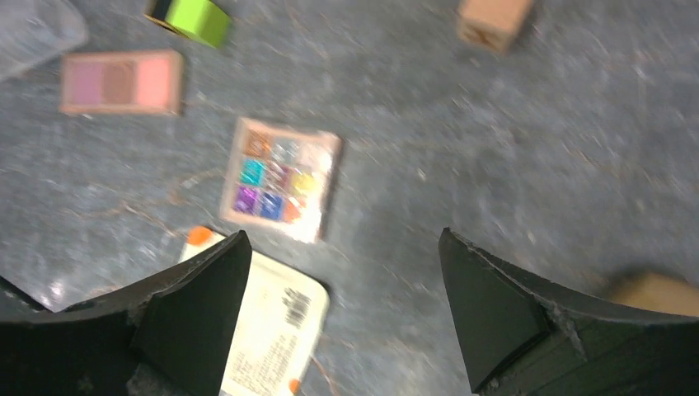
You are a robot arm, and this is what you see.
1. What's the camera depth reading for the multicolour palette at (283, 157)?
23.8cm.
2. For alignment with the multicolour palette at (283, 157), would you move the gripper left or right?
Left.
